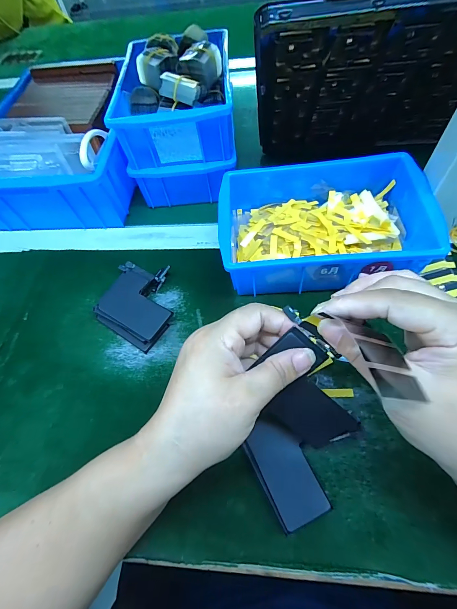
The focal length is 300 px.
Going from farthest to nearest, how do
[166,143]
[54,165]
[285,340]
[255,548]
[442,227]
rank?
[54,165], [166,143], [442,227], [255,548], [285,340]

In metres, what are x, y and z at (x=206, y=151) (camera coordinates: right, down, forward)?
(-0.025, -0.174, 0.342)

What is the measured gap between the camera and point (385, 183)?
34.2 centimetres

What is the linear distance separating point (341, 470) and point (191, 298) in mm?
213

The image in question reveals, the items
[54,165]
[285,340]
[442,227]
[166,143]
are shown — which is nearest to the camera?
[285,340]

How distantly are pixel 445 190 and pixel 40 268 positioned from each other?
44.7 cm

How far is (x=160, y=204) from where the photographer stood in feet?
1.338

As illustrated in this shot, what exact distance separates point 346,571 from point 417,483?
3.19 inches

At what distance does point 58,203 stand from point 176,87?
19.1cm

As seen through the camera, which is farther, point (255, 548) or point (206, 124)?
point (206, 124)

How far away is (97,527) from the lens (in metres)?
0.159

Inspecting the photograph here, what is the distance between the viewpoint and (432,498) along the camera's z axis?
223 mm

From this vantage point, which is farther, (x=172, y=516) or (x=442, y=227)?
(x=442, y=227)

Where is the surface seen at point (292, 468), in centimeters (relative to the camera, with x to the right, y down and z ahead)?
(4.8, 12.5, 23.0)

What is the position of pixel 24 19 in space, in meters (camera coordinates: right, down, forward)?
(-0.579, -0.809, 0.853)

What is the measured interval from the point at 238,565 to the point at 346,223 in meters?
0.323

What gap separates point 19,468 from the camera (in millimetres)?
262

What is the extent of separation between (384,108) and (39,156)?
1.344 feet

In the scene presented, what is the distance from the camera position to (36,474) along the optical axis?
258mm

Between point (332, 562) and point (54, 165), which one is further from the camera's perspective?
point (54, 165)

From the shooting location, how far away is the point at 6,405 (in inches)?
11.47

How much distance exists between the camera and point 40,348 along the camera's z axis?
319mm

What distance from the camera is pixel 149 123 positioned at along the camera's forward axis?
314mm
